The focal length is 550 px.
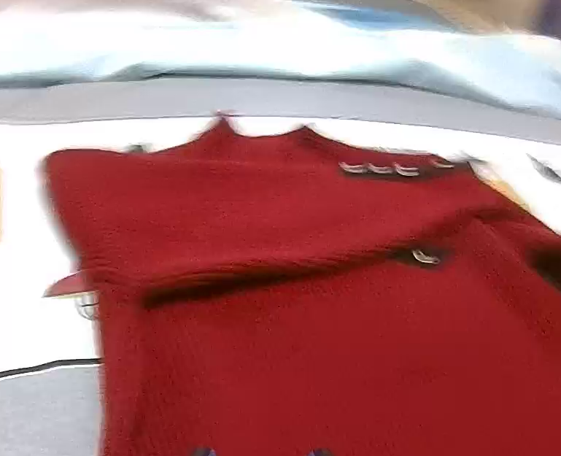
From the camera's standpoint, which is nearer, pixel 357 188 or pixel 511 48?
pixel 357 188

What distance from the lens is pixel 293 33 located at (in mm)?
849

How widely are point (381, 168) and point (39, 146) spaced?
34.8cm

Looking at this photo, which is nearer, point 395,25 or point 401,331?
point 401,331

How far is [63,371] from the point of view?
0.310 m

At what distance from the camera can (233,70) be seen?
2.347 feet

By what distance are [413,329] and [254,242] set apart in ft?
0.434

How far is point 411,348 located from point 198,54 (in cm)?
51.4

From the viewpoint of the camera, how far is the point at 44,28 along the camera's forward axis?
675 mm

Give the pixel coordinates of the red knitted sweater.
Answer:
[354,338]

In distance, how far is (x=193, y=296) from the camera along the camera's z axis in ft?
1.187

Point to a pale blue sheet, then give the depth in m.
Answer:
[208, 53], 0.720 m

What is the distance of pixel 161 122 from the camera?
0.579m

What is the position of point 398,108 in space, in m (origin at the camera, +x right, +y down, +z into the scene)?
(0.170, -0.178, 0.770)

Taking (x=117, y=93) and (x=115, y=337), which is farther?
(x=117, y=93)

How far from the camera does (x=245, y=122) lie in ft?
2.035

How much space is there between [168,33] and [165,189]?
0.418m

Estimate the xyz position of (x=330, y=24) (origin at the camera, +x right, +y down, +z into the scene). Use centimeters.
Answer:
(8.9, -36.6, 92.2)

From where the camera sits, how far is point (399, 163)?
23.21 inches
